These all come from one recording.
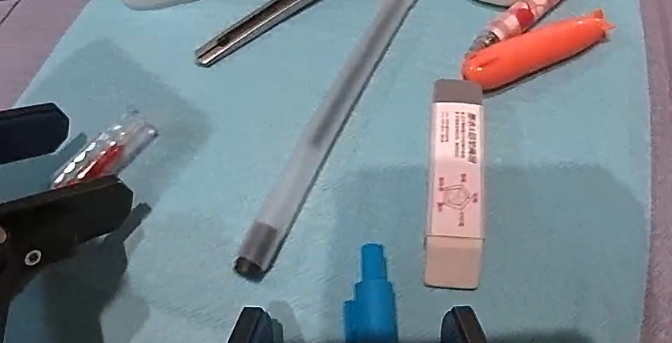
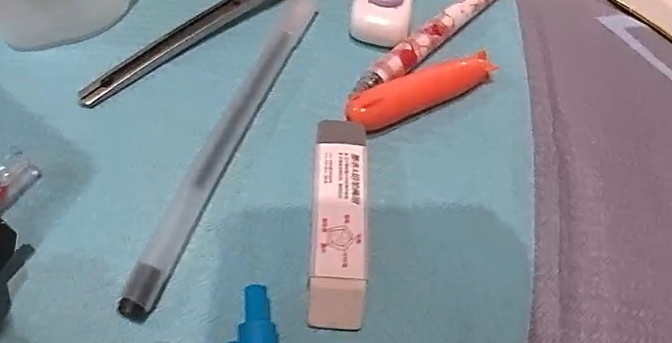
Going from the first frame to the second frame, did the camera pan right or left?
Right

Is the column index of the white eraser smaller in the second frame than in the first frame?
Yes

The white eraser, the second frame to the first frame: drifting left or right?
Right

